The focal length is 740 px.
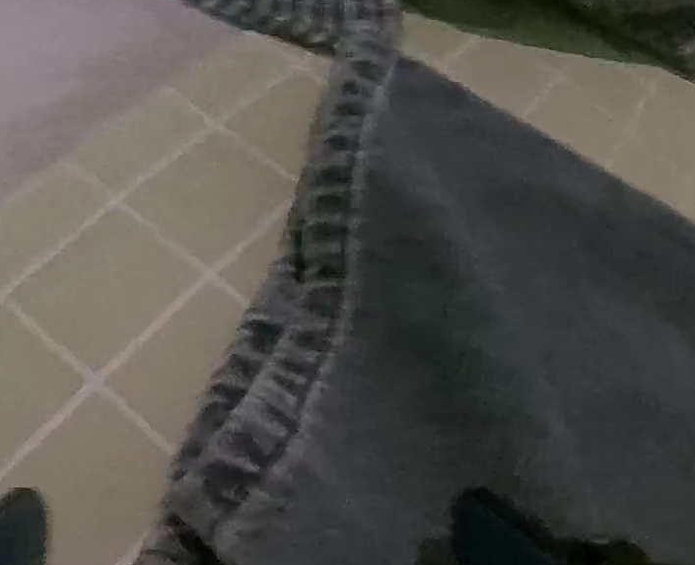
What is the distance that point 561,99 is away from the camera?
305 mm

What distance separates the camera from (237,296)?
0.695ft

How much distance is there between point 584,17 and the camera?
348 mm

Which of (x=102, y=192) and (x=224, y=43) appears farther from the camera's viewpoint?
(x=224, y=43)

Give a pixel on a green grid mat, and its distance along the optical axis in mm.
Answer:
(16, 339), 186 mm

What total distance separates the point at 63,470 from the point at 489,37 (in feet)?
0.832

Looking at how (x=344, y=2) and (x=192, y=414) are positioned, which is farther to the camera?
(x=344, y=2)

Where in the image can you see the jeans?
[596,318]

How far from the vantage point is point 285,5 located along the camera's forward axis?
0.274 metres

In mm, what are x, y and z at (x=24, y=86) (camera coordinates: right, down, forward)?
(-112, -70, 232)

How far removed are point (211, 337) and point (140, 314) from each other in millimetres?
21

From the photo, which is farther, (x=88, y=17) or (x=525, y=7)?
(x=525, y=7)

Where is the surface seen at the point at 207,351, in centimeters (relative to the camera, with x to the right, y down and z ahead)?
(-3.9, 1.9, 20.0)

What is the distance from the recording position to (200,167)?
0.233 m

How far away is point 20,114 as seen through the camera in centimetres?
22.5

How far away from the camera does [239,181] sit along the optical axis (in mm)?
234

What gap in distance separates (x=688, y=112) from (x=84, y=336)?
301 mm

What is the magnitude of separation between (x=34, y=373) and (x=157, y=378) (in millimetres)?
34

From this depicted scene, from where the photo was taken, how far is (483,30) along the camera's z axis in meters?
0.316
